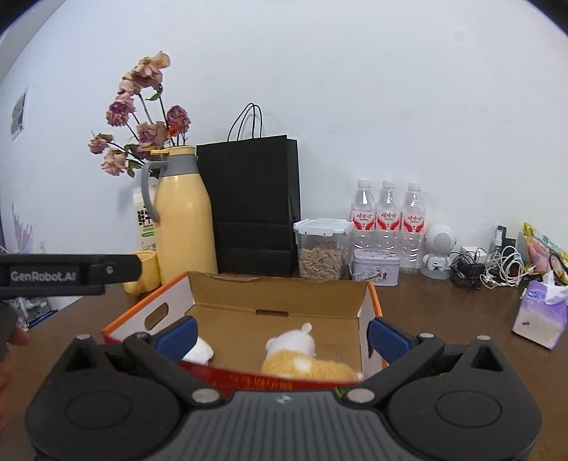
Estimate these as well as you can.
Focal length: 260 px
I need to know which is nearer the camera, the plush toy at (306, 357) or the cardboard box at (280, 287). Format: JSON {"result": "plush toy"}
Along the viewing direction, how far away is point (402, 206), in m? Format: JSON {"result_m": 0.603}
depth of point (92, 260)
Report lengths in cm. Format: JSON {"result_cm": 11.4}
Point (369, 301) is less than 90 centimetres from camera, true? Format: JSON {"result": true}
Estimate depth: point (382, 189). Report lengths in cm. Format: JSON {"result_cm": 60.7}
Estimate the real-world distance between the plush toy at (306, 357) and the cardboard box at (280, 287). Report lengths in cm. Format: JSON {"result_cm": 18.9}
